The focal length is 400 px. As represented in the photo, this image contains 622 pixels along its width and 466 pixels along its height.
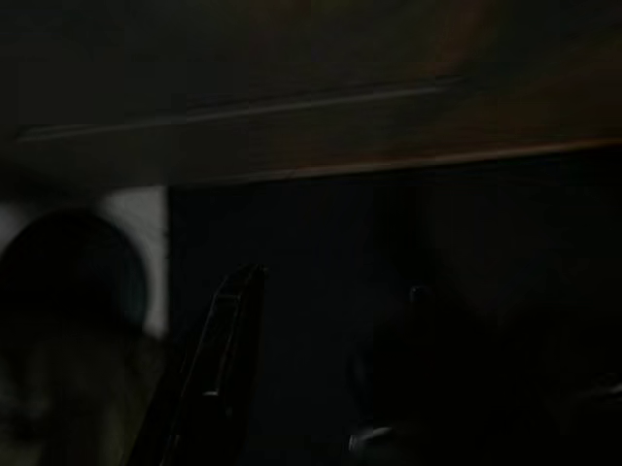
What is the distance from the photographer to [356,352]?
25.16 inches

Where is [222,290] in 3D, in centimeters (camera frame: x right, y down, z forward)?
(-2.2, 1.6, 9.7)

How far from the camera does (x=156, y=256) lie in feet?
2.404

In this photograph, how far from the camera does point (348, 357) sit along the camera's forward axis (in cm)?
64.4

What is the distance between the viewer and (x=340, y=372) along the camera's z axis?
25.33 inches

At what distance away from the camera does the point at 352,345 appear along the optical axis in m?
0.649

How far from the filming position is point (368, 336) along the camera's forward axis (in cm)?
64.9

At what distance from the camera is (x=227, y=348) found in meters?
0.076

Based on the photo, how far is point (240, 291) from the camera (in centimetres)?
9.0

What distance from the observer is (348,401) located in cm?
63.3

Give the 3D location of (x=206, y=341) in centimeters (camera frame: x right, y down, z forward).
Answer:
(-2.1, 2.3, 7.8)
